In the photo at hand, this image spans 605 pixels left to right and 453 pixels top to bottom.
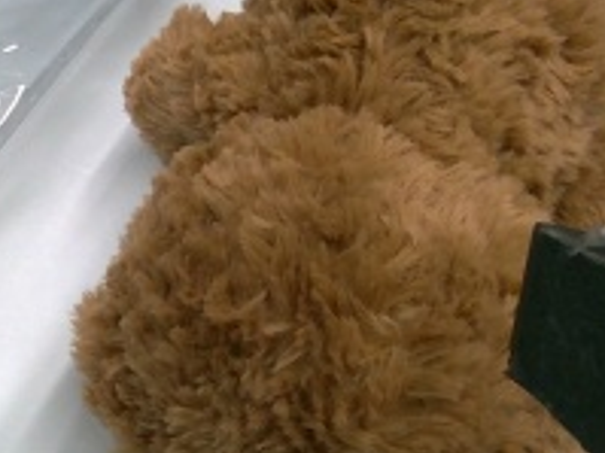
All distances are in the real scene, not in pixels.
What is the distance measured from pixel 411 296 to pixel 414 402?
2.2 cm

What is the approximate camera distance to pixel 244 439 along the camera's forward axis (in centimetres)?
14.5

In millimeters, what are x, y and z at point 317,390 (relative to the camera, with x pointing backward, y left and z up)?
(-141, -3, -34)

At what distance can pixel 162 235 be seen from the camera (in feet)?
0.550

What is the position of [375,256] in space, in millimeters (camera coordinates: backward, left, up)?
(-144, -14, -6)

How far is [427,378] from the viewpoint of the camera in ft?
0.468

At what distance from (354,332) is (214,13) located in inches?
10.99

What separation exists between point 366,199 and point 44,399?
0.158 m

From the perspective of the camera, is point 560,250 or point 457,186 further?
point 457,186

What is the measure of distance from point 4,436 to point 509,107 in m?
0.199

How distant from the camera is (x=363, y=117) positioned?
16.8cm

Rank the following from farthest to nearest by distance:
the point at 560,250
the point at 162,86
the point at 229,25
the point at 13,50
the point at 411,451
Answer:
1. the point at 13,50
2. the point at 162,86
3. the point at 229,25
4. the point at 411,451
5. the point at 560,250

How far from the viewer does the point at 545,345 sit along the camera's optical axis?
0.307 ft

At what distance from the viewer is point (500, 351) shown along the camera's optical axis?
14.9 centimetres

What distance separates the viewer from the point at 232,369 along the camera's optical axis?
14.6 cm

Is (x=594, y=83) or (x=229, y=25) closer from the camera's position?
(x=594, y=83)

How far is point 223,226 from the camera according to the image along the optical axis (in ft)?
0.514

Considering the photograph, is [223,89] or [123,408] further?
[223,89]

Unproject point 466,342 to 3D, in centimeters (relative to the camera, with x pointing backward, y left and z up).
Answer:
(-14.4, -3.2, -2.3)

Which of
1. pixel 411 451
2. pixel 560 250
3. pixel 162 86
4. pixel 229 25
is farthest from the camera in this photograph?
pixel 162 86

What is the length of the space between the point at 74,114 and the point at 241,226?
0.207 metres

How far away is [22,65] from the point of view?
340mm

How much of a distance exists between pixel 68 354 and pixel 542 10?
196 mm
